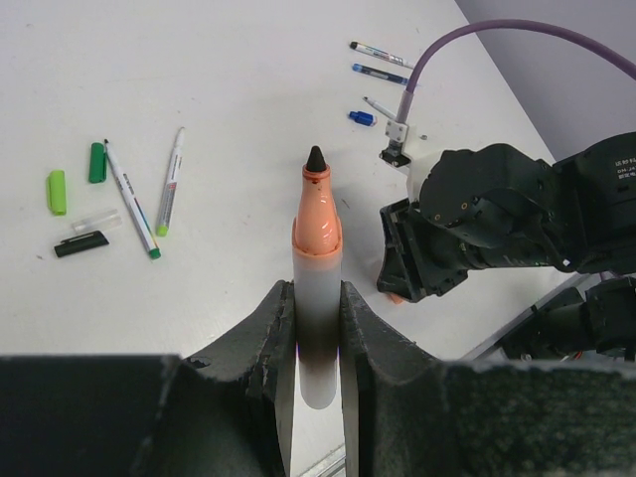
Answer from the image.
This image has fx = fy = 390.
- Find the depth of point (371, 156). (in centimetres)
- 53.3cm
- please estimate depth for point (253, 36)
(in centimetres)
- 52.3cm
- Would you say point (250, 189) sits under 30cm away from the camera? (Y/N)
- N
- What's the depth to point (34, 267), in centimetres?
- 32.8cm
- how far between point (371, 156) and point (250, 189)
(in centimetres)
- 18.4cm
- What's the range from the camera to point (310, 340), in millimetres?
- 126mm
